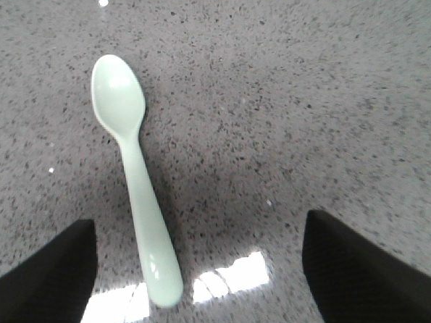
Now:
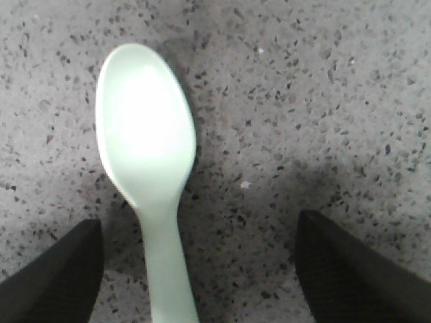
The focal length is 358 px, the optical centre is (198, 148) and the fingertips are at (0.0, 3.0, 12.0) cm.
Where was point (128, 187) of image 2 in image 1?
[109, 124]
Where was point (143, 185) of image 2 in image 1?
[117, 121]
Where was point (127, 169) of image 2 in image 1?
[107, 113]
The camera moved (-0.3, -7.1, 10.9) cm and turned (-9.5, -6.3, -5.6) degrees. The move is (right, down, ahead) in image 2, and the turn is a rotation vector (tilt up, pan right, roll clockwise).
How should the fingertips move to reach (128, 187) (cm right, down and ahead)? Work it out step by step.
In image 1: (109, 124)
Lens distortion: small
With the camera's turn undone = (109, 124) rotated by (9.5, 6.3, 5.6) degrees = (154, 58)
Parallax in y = 58 − 187 = -129 px
Pixels from centre = 58 − 148 = -90 px
Depth = (focal length × move down − pixels from centre × move ahead) ÷ parallax = (358 × (-7.1) − (-90) × 10.9) ÷ (-129) = (-2541.8 − (-981)) ÷ (-129) = -1560.8 ÷ (-129) = 12.1 cm
Right of the camera = (x − centre x) × depth ÷ focal length = (128 − 198) × 12.1 ÷ 358 = -2.4 cm
Down from the camera = (y − centre y) × depth ÷ focal length = (187 − 148) × 12.1 ÷ 358 = 1.3 cm
Offset = (right, down, depth) − fingertips = (-2.4, 1.3, 12.1) − (0.0, 3.0, 12.0) = (-2.4, -1.7, 0.1) cm
Between the fingers? maybe
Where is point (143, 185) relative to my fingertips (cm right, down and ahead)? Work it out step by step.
In image 1: (117, 121)
Lens distortion: small
With the camera's turn undone = (117, 121) rotated by (9.5, 6.3, 5.6) degrees = (162, 55)
Parallax in y = 55 − 185 = -130 px
Pixels from centre = 55 − 148 = -93 px
Depth = (focal length × move down − pixels from centre × move ahead) ÷ parallax = (358 × (-7.1) − (-93) × 10.9) ÷ (-130) = (-2541.8 − (-1013.7)) ÷ (-130) = -1528.1 ÷ (-130) = 11.8 cm
Right of the camera = (x − centre x) × depth ÷ focal length = (143 − 198) × 11.8 ÷ 358 = -1.8 cm
Down from the camera = (y − centre y) × depth ÷ focal length = (185 − 148) × 11.8 ÷ 358 = 1.2 cm
Offset = (right, down, depth) − fingertips = (-1.8, 1.2, 11.8) − (0.0, 3.0, 12.0) = (-1.8, -1.8, -0.2) cm
Between the fingers? maybe
